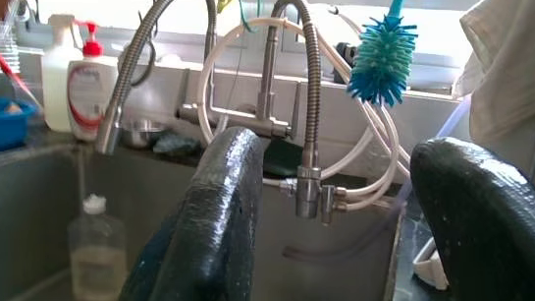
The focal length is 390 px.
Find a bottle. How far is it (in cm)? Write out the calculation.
Location: (95, 234)
Edge pixels: (70, 250), (125, 247)
Size in the image = √((125 - 70)² + (250 - 247)²) = 55 px
Physical size ≈ 8.2 cm
Distance = focal length · physical size / size in the image = 390 · 8.2 / 55 = 58.1 cm
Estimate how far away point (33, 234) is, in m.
0.59
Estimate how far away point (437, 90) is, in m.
0.56
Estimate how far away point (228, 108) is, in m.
0.61
